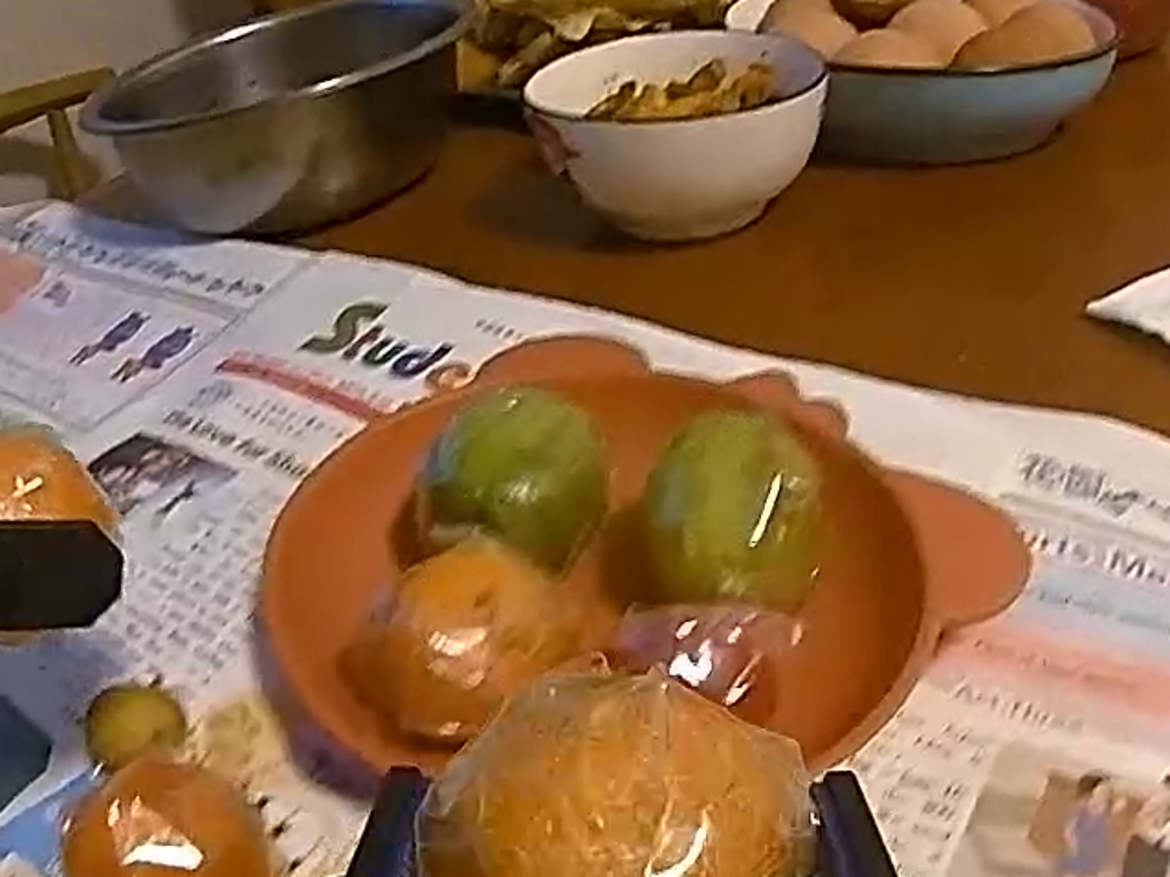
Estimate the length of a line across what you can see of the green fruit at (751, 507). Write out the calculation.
True size ≈ 3.8 cm
Edge pixels: (642, 500), (822, 512)
Apparent size = sqrt((822 - 642)^2 + (512 - 500)^2) = 180 px
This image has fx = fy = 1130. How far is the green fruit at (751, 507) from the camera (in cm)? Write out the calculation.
Depth = focal length * true size / apparent size = 1130 * 3.8 / 180 = 23.9 cm
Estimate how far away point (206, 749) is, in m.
0.242
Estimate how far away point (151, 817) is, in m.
0.184
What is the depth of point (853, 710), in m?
0.209
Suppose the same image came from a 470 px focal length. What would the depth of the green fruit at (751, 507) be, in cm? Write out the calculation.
Depth = focal length * true size / apparent size = 470 * 3.8 / 180 = 9.9 cm
